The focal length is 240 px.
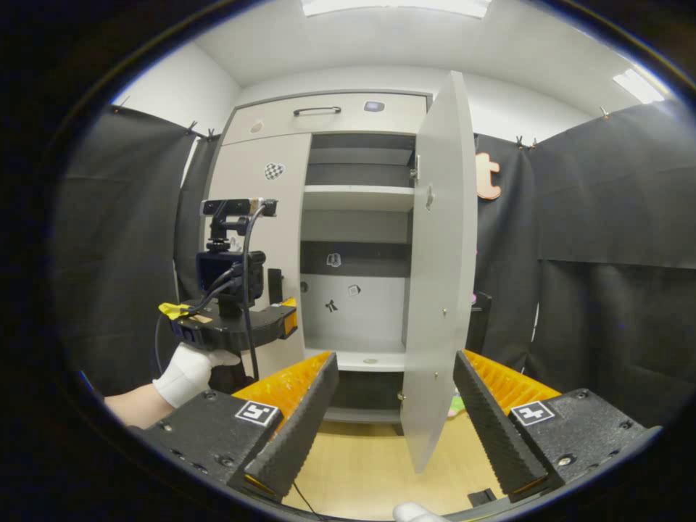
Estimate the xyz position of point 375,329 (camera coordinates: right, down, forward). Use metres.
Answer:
(0.088, 0.261, 0.745)

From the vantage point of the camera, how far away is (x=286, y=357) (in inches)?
19.56

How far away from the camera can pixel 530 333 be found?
932 millimetres

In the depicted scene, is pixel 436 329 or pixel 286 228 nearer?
pixel 436 329

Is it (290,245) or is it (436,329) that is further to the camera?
(290,245)

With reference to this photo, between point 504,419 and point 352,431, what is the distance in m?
0.791

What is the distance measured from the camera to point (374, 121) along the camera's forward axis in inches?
17.34

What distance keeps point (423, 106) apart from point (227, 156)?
49.6 centimetres

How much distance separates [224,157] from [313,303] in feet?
1.887

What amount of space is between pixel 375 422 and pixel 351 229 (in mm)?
682

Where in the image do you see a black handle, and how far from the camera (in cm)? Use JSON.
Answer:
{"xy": [316, 111], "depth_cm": 45.4}

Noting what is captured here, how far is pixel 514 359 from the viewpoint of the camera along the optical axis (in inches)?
37.53

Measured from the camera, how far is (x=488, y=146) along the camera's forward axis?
0.977 m

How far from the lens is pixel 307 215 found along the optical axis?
0.768 m

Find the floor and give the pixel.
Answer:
(363, 471)

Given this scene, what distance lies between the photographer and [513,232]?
95.7cm

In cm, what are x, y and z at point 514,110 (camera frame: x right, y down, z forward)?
(104.6, -121.1, 94.7)

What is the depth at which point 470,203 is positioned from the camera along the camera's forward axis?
190 millimetres

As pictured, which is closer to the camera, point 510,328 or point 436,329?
point 436,329
